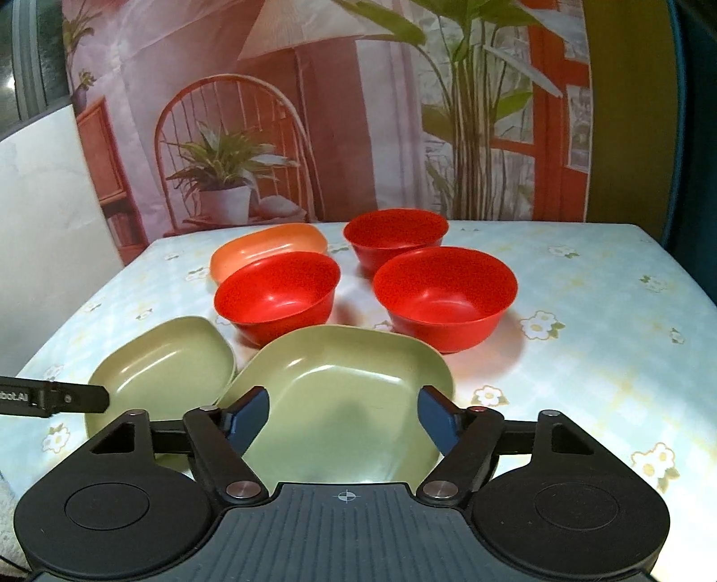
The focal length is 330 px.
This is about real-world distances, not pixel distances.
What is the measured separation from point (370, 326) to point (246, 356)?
4.59 inches

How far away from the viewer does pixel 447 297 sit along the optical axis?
304mm

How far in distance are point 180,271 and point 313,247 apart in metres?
0.226

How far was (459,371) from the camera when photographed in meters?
0.243

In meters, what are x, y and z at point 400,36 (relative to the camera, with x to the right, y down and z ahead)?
(0.091, -0.439, 0.391)

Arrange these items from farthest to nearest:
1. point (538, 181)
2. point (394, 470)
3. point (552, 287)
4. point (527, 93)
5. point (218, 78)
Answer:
point (218, 78) > point (538, 181) > point (527, 93) > point (552, 287) > point (394, 470)

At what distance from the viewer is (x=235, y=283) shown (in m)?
0.320

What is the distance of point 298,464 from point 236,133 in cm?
61.8

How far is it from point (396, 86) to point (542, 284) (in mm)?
387

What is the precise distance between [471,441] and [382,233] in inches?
14.02

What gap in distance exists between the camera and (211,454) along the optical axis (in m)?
0.067

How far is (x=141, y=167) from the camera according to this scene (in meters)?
0.680

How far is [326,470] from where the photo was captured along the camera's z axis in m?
0.190

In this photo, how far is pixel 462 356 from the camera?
0.256m

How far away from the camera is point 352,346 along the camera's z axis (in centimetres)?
25.5

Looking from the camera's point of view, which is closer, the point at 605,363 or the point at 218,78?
the point at 605,363

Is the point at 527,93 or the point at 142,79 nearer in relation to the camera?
the point at 527,93

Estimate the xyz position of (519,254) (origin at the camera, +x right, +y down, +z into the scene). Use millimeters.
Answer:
(218, -72, 373)

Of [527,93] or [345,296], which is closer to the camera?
[345,296]

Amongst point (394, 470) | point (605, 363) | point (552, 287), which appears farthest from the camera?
point (552, 287)

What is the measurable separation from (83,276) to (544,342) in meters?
1.279

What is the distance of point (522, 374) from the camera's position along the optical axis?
227mm

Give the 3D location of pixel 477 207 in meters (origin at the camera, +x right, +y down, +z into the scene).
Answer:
(0.234, -0.184, 0.536)
